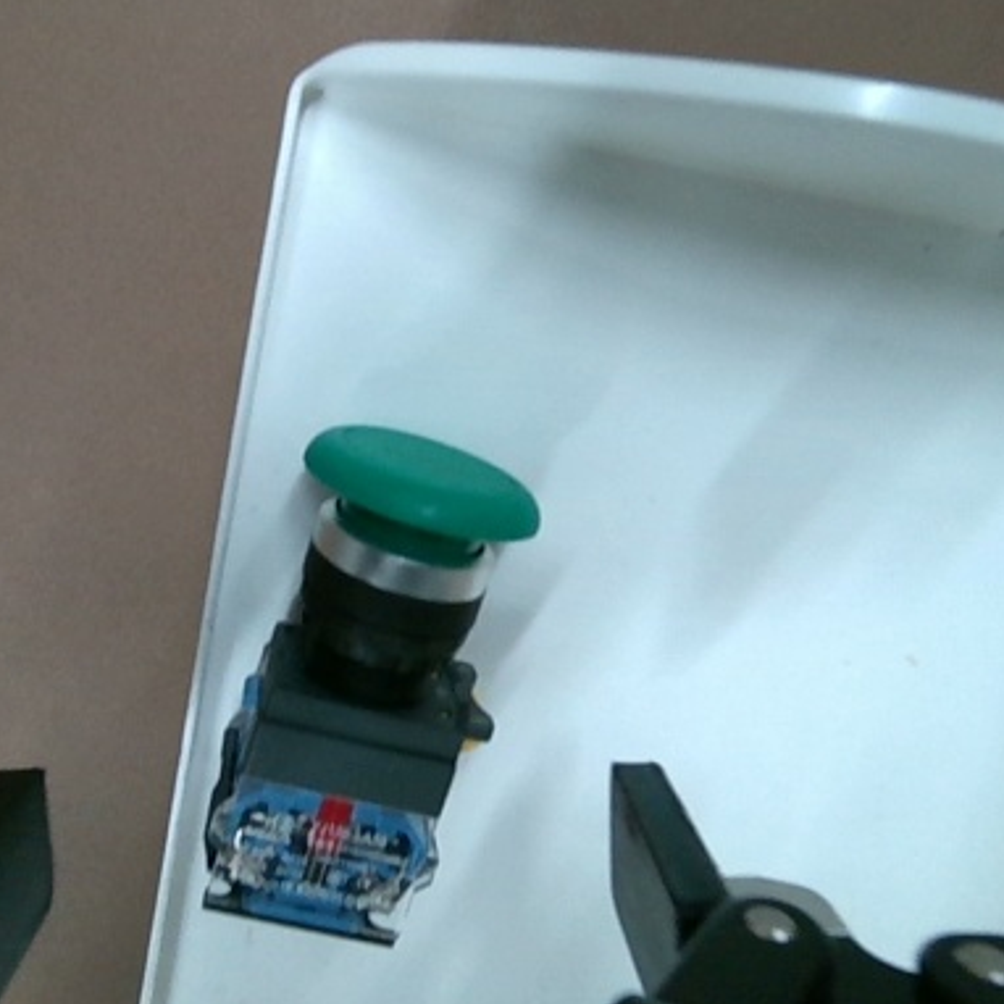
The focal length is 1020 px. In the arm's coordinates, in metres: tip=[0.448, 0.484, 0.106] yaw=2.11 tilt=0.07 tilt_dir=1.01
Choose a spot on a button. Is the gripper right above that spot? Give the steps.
Button: pixel (356, 676)
Where the gripper would land: (328, 789)
Offset right in the picture: about 0.005 m
Offset up in the picture: about 0.020 m
Picture right, in the arm's axes = (cos(yaw), sin(yaw)) = (cos(2.11), sin(2.11)) = (-0.513, 0.858)
Picture up, in the arm's axes = (-sin(yaw), cos(yaw)) = (-0.858, -0.513)
Move = offset right * picture right + offset up * picture up = 0.005 * (-0.513, 0.858) + 0.020 * (-0.858, -0.513) = (-0.020, -0.006) m
Goal = tip + move = (0.448, 0.484) + (-0.020, -0.006) = (0.428, 0.478) m
Distance to move = sqrt((-0.020)^2 + (-0.006)^2) = 0.021 m
Lined up (within 0.02 m)? 0.021 >= 0.02, so no
